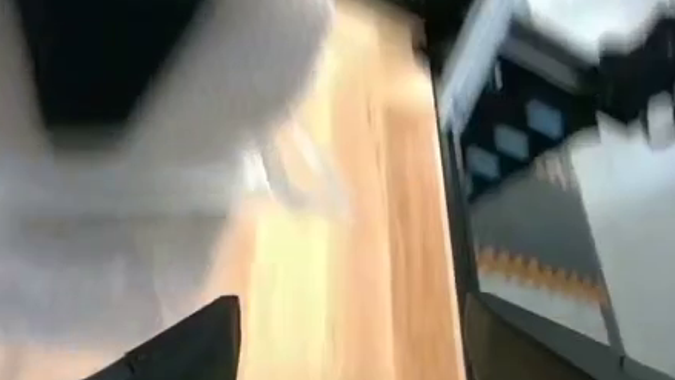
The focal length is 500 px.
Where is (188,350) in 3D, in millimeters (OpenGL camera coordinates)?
(-23, -24, -73)

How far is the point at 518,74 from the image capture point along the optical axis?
0.528m

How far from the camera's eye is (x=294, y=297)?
267 millimetres

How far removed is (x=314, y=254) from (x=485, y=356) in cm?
19.8

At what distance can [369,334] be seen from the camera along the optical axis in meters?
0.279

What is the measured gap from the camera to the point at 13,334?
0.190 metres

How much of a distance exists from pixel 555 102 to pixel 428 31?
0.170m

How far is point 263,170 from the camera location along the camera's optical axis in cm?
30.1

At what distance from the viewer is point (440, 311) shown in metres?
0.316

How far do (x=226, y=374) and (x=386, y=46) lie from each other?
38.8cm

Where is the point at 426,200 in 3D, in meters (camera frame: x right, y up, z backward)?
(0.063, -0.008, -0.363)

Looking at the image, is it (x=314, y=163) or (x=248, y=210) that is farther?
(x=314, y=163)

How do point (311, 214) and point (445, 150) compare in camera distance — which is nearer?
point (311, 214)

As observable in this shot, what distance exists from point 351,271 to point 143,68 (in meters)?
0.223

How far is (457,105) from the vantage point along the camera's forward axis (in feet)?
1.396

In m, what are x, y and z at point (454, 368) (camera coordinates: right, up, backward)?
(0.070, -0.108, -0.298)

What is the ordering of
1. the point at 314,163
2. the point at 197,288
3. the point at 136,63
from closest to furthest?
the point at 136,63 → the point at 197,288 → the point at 314,163

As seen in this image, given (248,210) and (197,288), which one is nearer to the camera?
(197,288)

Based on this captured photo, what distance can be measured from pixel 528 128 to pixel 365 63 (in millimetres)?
240

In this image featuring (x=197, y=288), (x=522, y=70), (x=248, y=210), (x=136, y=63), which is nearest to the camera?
(x=136, y=63)

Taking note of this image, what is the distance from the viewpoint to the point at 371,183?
0.343 meters

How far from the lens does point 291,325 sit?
0.258 meters

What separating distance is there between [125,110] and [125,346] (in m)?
0.155
